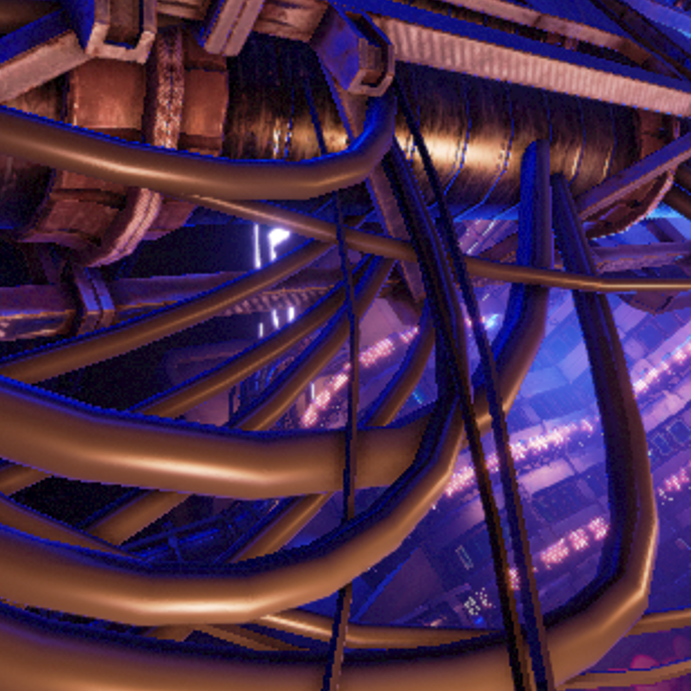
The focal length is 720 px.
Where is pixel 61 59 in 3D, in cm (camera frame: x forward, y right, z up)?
(216, -91, 92)

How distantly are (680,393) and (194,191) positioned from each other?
139 feet

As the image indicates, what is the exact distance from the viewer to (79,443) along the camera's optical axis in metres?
1.94

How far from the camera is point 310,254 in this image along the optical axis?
13.4 feet

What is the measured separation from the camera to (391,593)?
34.4m

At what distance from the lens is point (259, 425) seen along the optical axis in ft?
9.73

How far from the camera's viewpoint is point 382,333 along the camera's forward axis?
40901 mm

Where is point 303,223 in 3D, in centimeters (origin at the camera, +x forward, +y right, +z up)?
(287, -17, 51)

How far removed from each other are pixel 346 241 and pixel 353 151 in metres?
0.54

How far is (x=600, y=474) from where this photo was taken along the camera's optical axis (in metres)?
41.9

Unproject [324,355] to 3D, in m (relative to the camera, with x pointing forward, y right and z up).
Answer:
(3.39, -0.10, -0.03)

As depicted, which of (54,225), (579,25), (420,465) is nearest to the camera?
(420,465)

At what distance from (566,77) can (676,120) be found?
8.85 feet

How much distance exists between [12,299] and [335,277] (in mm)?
2113

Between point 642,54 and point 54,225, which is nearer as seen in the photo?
point 54,225

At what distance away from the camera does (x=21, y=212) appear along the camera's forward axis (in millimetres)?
3124

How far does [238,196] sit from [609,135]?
15.1 ft

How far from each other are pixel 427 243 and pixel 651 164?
130 inches

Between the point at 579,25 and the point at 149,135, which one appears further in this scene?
the point at 579,25

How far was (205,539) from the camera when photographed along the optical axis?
29241 millimetres

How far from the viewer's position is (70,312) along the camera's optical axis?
3.64 meters

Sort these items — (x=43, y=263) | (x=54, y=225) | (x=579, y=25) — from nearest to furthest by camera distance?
(x=54, y=225) < (x=43, y=263) < (x=579, y=25)

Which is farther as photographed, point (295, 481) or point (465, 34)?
point (465, 34)
